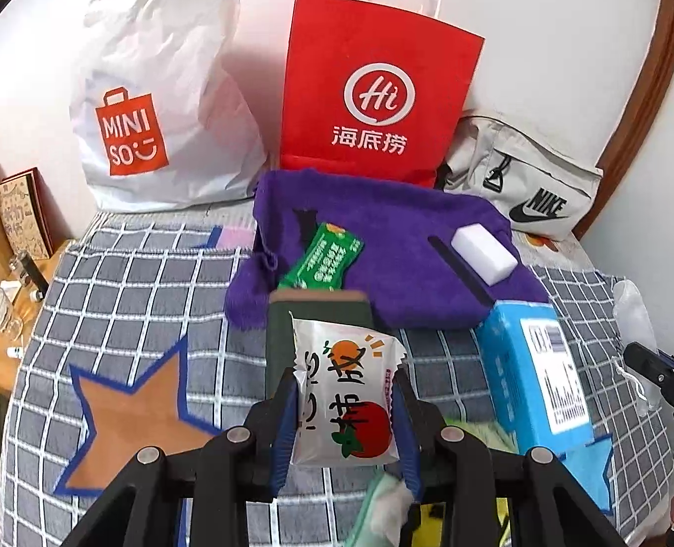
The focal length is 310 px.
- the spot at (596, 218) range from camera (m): 0.563
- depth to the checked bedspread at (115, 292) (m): 0.261
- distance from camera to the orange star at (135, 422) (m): 0.185
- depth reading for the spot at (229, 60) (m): 0.349
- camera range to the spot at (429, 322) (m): 0.281
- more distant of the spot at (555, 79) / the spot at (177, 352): spot at (555, 79)
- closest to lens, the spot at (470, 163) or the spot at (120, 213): spot at (120, 213)
